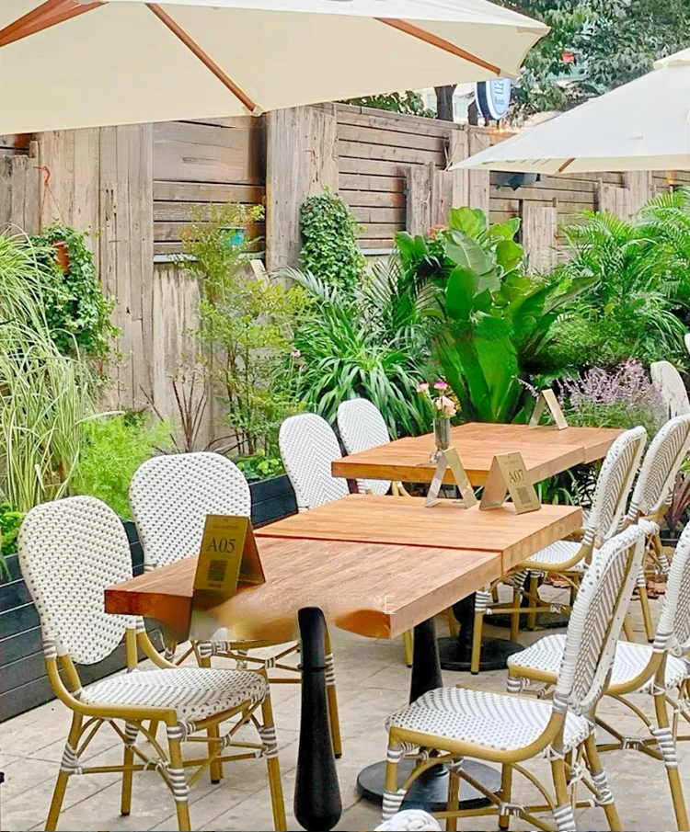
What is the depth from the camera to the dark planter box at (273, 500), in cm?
702.3
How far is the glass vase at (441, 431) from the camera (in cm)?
505.5
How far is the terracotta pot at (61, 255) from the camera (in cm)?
647.3
